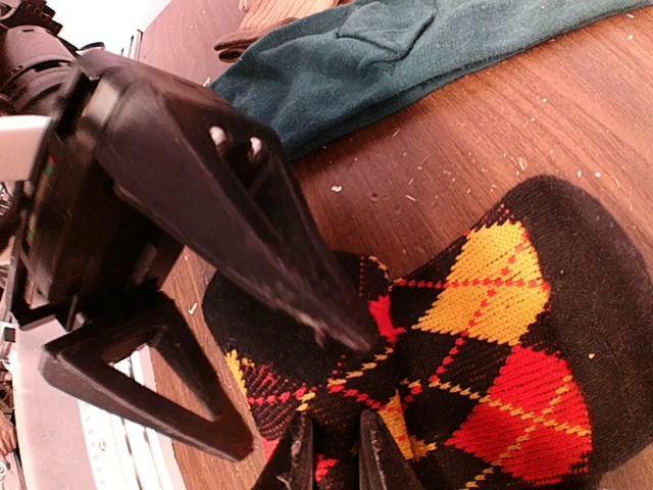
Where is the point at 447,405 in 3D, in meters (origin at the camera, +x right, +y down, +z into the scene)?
(0.034, 0.048, 0.090)

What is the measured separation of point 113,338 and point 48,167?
0.208 ft

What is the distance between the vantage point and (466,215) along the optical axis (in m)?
0.114

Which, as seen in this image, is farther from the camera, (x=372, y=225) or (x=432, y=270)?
(x=372, y=225)

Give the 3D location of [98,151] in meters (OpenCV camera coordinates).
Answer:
(-0.050, -0.020, 0.061)

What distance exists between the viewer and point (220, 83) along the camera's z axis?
19.0cm

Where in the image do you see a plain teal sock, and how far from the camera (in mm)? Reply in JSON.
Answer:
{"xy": [408, 52], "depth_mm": 129}

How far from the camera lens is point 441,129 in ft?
0.419

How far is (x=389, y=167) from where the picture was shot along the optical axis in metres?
0.136

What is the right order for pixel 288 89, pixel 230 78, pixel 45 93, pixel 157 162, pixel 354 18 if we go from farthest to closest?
pixel 230 78 → pixel 288 89 → pixel 354 18 → pixel 45 93 → pixel 157 162

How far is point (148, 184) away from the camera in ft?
0.205

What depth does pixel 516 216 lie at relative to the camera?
85 millimetres

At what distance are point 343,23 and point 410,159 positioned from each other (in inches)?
3.57

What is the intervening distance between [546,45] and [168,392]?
0.847 feet

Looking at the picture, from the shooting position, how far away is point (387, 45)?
0.424 ft

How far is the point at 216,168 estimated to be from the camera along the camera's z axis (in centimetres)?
6.5

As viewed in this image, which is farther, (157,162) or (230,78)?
(230,78)

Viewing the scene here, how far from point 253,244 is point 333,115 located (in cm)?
9.2
